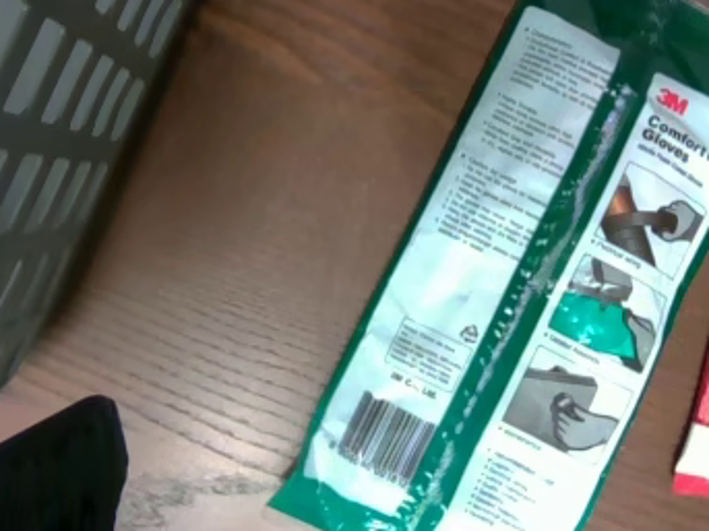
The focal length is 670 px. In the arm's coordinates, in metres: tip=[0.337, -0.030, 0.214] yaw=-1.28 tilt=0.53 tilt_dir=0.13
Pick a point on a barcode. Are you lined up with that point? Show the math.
Barcode: pixel (389, 434)
Going straight down, the gripper lands at: (381, 302)
Offset right in the picture ≈ 0.004 m
Offset up in the picture ≈ -0.059 m
Picture right, in the arm's axes = (cos(yaw), sin(yaw)) = (cos(-1.28), sin(-1.28)) = (0.287, -0.958)
Picture up, in the arm's axes = (-sin(yaw), cos(yaw)) = (0.958, 0.287)
Move = offset right × picture right + offset up × picture up = 0.004 × (0.287, -0.958) + (-0.059) × (0.958, 0.287) = (-0.055, -0.021) m
Target = tip + move = (0.337, -0.030) + (-0.055, -0.021) = (0.282, -0.051) m
Length of the move = √((-0.055)² + (-0.021)²) = 0.059 m
Lined up (within 0.02 m)? 0.059 ≥ 0.02, so no
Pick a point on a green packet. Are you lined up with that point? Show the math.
Green packet: pixel (476, 408)
Going straight down, the gripper lands at: (381, 302)
Offset right in the picture ≈ 0.043 m
Offset up in the picture ≈ -0.047 m
Picture right, in the arm's axes = (cos(yaw), sin(yaw)) = (cos(-1.28), sin(-1.28)) = (0.287, -0.958)
Picture up, in the arm's axes = (-sin(yaw), cos(yaw)) = (0.958, 0.287)
Move = offset right × picture right + offset up × picture up = 0.043 × (0.287, -0.958) + (-0.047) × (0.958, 0.287) = (-0.033, -0.055) m
Target = tip + move = (0.337, -0.030) + (-0.033, -0.055) = (0.304, -0.085) m
Length of the move = √((-0.033)² + (-0.055)²) = 0.064 m
Lined up (within 0.02 m)? 0.064 ≥ 0.02, so no
